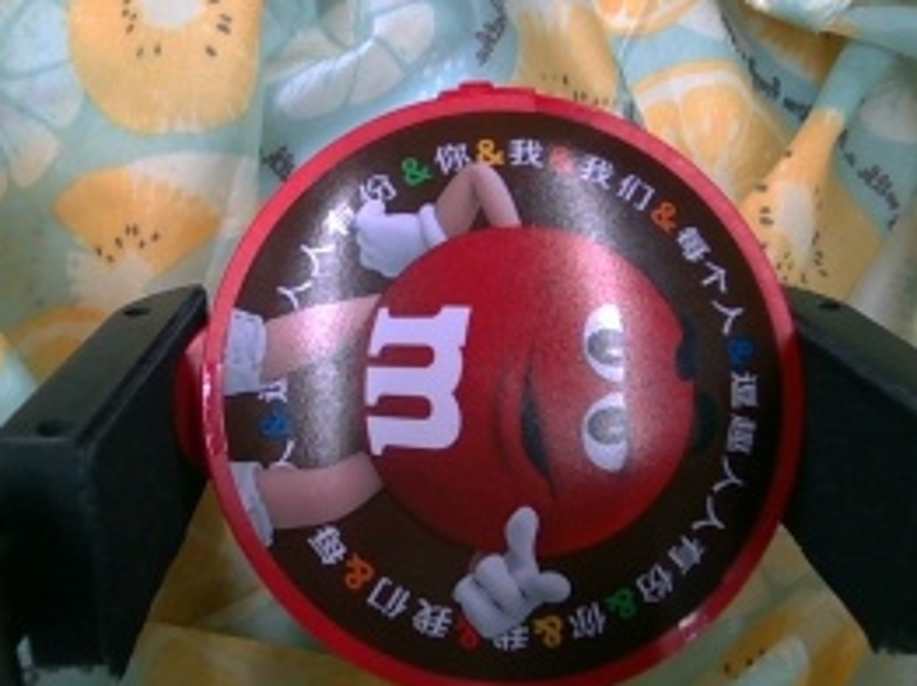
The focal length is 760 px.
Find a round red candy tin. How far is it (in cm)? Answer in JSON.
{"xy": [505, 372], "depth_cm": 7.7}
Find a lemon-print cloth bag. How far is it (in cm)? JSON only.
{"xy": [19, 57], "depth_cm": 13.8}
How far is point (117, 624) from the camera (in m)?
0.07
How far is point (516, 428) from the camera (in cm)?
7.7
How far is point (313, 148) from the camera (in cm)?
14.9
